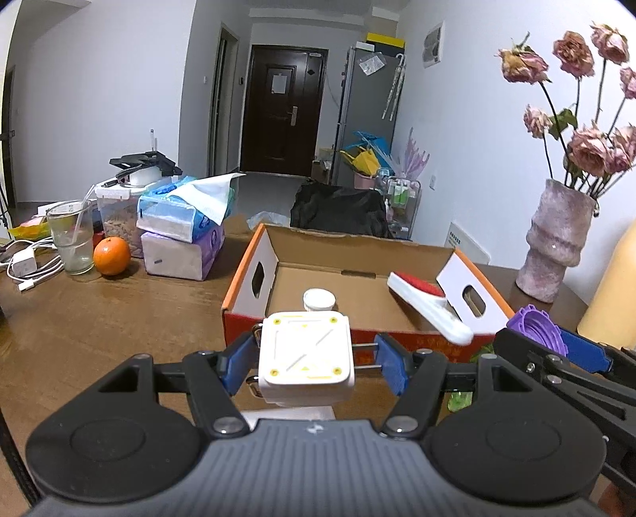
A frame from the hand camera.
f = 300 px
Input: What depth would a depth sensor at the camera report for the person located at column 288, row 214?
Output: I don't see any person in this image.
